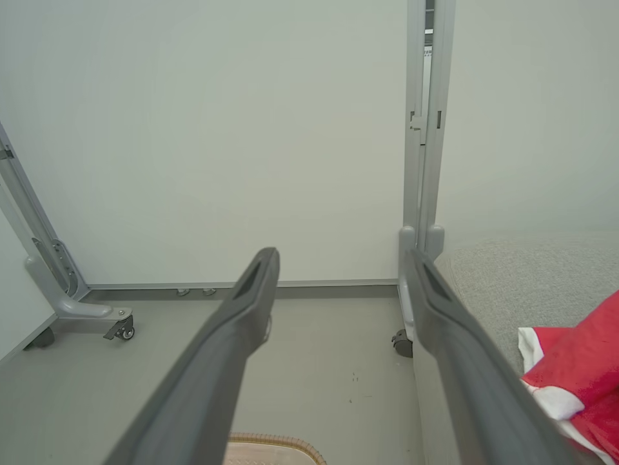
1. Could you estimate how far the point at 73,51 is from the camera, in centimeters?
67.2
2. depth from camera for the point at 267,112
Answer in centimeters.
68.0
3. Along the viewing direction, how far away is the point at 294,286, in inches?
35.0
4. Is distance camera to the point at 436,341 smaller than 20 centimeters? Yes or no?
yes
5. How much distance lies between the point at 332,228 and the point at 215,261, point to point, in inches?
13.4
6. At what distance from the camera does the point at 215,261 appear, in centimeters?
88.7
